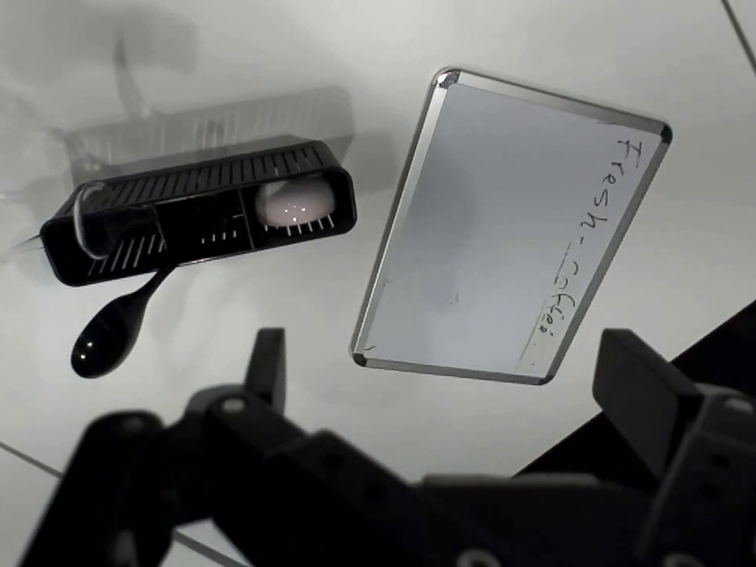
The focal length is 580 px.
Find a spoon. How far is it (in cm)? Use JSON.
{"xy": [107, 335], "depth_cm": 43.3}
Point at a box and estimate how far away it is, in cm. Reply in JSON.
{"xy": [215, 175], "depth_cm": 52.3}
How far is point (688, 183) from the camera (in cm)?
68.5
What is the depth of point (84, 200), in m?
0.507
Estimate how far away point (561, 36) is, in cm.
57.5
